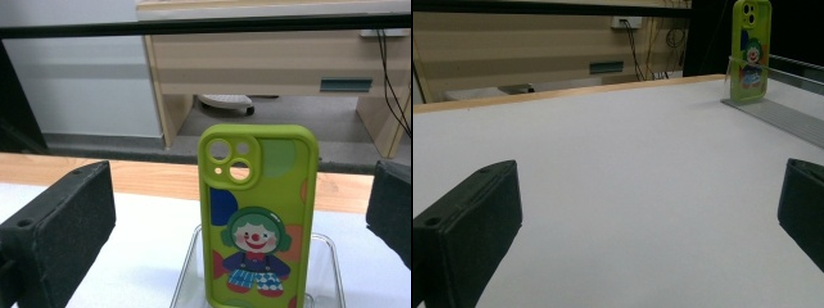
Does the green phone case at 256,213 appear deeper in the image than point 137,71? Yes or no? No.
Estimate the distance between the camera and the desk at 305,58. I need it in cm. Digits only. 119.5
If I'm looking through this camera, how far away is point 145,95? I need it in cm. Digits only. 145.9
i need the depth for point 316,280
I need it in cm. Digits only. 20.9
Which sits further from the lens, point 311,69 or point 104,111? point 104,111
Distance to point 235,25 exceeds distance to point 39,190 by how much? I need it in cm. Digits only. 49.5
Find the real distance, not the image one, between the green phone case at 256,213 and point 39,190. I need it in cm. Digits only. 32.7
